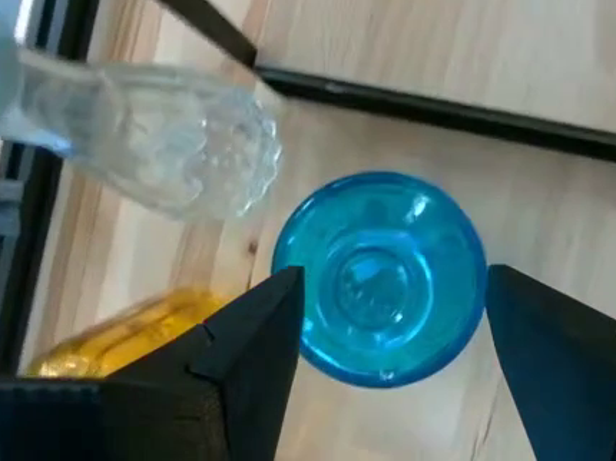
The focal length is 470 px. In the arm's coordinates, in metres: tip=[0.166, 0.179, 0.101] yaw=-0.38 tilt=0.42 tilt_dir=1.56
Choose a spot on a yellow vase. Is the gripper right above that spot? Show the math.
Yellow vase: pixel (93, 354)
Going straight down, the gripper lands at: (409, 276)
Error right in the image ≈ -0.103 m
Error up in the image ≈ -0.027 m
Image right, in the arm's axes = (cos(yaw), sin(yaw)) = (cos(-0.38), sin(-0.38)) = (0.929, -0.371)
Image up, in the arm's axes = (-sin(yaw), cos(yaw)) = (0.371, 0.929)
Move = error right × image right + error up × image up = -0.103 × (0.929, -0.371) + (-0.027) × (0.371, 0.929) = (-0.106, 0.013) m
Target = tip + move = (0.166, 0.179) + (-0.106, 0.013) = (0.060, 0.192) m
Distance to move = √((-0.106)² + 0.013²) = 0.107 m
Lined up (within 0.02 m)? 0.107 ≥ 0.02, so no
